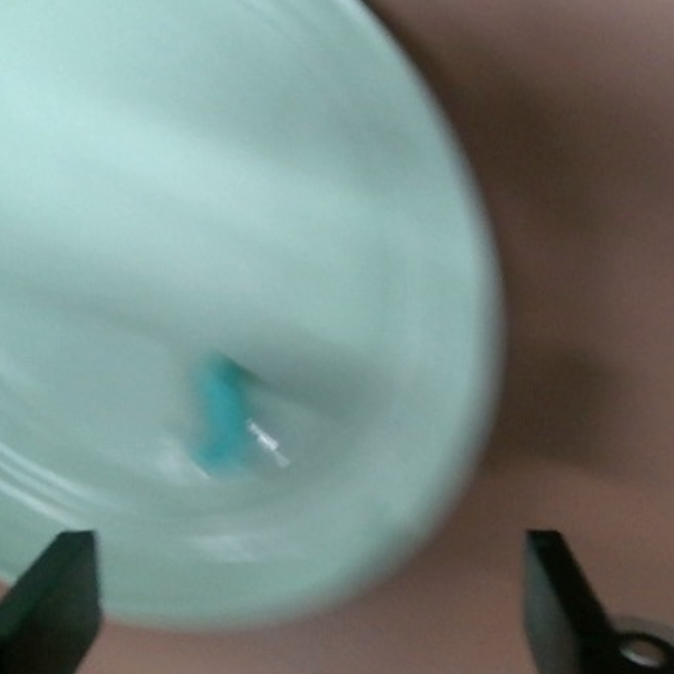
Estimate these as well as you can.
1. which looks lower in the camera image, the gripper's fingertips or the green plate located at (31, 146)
In the camera image, the gripper's fingertips appear lower than the green plate located at (31, 146).
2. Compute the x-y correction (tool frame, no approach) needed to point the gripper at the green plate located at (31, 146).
The move is 7.1 centimeters to the left and 9.1 centimeters up.
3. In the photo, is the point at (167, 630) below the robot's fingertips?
Yes.
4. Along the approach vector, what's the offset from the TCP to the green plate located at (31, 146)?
2.6 centimeters or so.
